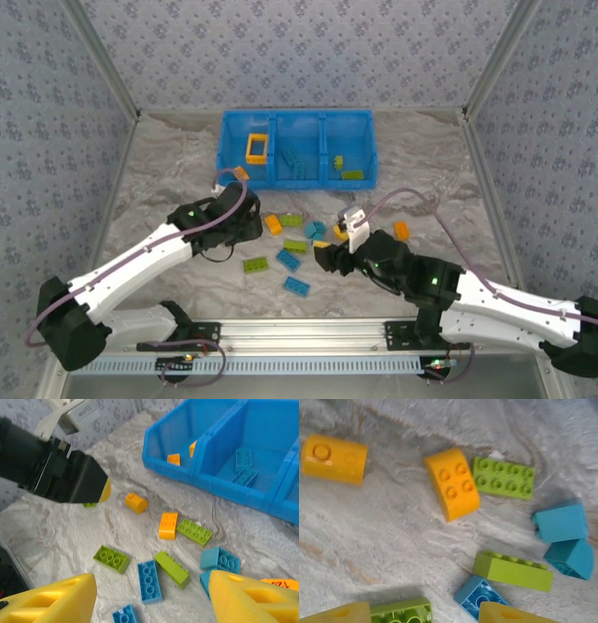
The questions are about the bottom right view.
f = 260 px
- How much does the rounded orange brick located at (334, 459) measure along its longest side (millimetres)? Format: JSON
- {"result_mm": 46}
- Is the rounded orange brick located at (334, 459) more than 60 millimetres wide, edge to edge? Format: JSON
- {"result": false}
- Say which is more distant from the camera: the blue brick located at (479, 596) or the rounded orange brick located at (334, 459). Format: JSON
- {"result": "blue brick"}
